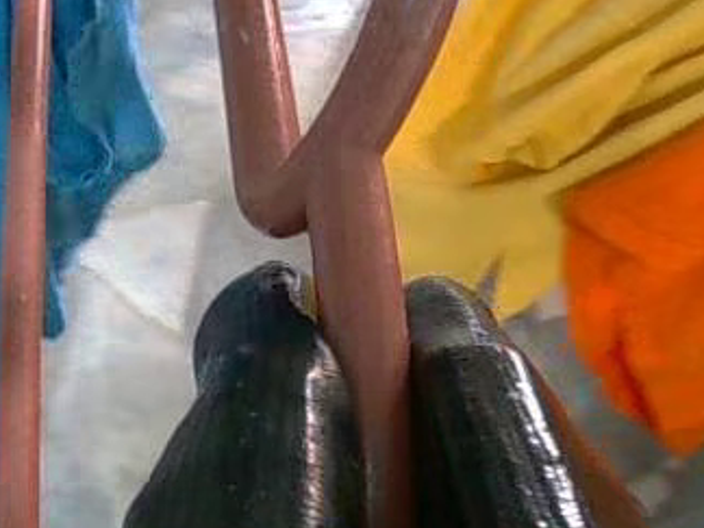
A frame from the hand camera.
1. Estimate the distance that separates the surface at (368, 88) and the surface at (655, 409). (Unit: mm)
700 mm
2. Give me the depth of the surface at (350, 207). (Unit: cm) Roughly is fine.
8 cm
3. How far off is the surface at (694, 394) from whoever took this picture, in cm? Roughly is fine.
70 cm
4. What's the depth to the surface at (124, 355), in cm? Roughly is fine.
83 cm
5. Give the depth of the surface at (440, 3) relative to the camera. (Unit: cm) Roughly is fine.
8 cm
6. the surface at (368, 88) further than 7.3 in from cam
no
